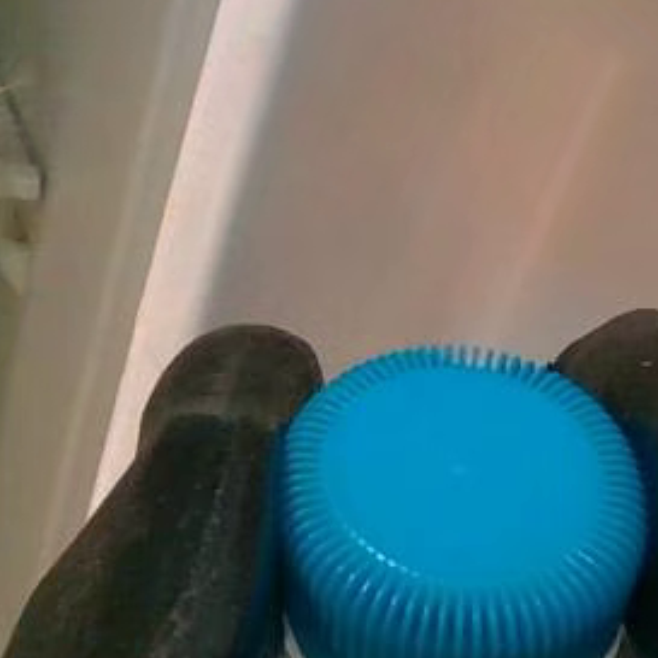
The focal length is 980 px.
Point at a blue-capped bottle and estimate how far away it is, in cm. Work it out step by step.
Pixel: (459, 502)
Edge pixels: (290, 630), (618, 630)
Size in pixels = 618 - 290 = 328 px
True size ≈ 2.4 cm
Distance = focal length × true size / size in pixels = 980 × 2.4 / 328 = 7.2 cm
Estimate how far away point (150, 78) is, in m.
0.221
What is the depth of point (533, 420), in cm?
7.7
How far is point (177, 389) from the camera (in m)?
0.083
